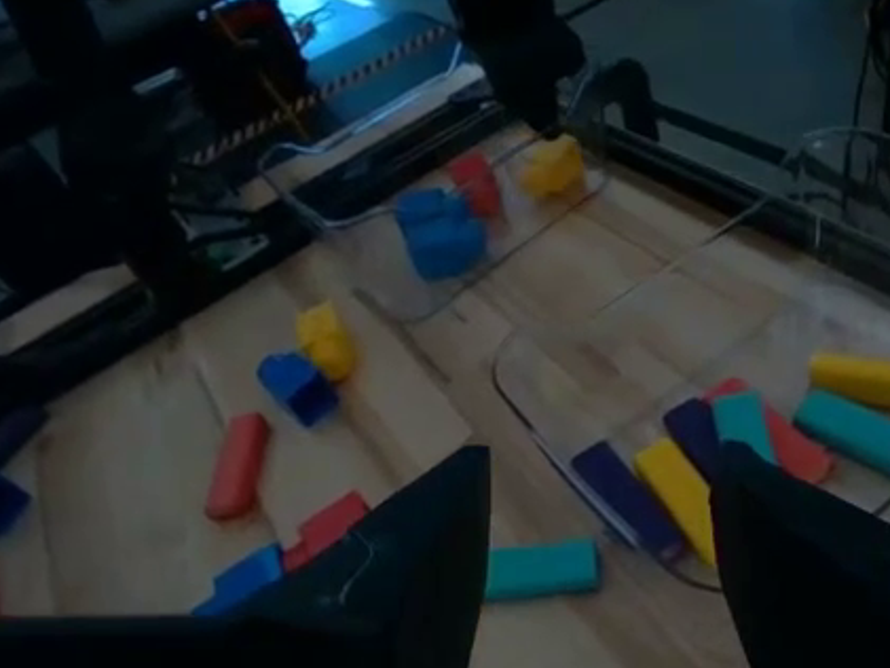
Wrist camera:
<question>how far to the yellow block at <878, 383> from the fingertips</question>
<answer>30.3 centimetres</answer>
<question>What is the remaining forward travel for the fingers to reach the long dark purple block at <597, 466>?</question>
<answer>23.5 centimetres</answer>
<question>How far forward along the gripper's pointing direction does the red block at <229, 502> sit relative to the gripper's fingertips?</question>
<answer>27.4 centimetres</answer>
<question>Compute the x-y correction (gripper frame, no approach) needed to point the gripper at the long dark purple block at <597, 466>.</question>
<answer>right 2.0 centimetres, then down 13.3 centimetres</answer>
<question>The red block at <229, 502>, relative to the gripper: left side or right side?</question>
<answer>left</answer>
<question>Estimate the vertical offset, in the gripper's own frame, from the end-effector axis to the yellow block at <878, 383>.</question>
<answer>down 8.5 centimetres</answer>
